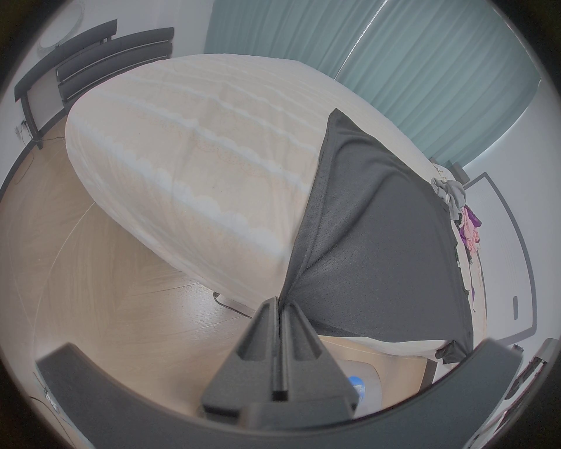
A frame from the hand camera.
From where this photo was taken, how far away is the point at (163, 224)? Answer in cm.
The point at (163, 224) sits about 13.1cm away.

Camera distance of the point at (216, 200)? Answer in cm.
Depth: 12.5cm.

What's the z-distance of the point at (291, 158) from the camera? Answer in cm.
Maybe 17.8cm.

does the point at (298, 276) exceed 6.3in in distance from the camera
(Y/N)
N.

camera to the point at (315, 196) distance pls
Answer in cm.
Looks like 15.9cm.

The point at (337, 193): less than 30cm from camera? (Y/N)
Y.

